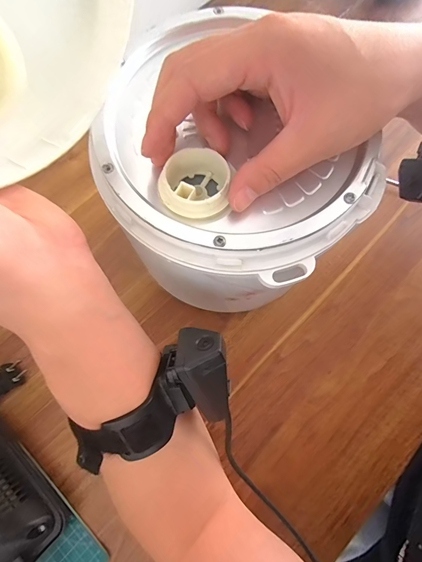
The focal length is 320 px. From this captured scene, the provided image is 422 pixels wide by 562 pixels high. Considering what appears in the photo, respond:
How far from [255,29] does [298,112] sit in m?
0.04

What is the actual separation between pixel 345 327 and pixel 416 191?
6.99 inches

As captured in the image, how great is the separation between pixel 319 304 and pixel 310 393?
0.10 meters

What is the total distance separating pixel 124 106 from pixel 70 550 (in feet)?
1.32

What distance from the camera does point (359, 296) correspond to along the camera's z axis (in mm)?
379

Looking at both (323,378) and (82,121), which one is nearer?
(82,121)

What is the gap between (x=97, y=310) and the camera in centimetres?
16.3

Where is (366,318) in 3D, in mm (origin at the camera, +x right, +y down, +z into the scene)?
(180, 43, 373)

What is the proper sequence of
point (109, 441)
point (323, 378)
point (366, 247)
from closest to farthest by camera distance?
point (109, 441) → point (323, 378) → point (366, 247)

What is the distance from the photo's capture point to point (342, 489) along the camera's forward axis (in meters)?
0.33

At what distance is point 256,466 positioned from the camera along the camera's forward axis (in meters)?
0.33

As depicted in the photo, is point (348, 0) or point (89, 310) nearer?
point (89, 310)

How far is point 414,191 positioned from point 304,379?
21.5cm

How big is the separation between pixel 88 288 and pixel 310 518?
0.32 meters

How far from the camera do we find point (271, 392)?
0.35 metres

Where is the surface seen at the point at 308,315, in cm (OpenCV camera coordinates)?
(11.3, 4.0, 37.6)

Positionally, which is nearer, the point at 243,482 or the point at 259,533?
the point at 259,533

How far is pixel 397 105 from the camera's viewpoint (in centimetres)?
17.0

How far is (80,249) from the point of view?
0.535 ft

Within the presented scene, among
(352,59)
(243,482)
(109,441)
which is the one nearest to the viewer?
(352,59)

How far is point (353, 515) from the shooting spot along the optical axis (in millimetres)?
325

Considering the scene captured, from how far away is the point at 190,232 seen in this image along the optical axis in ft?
0.63

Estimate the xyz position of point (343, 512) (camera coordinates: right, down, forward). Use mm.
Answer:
(133, 233, 325)
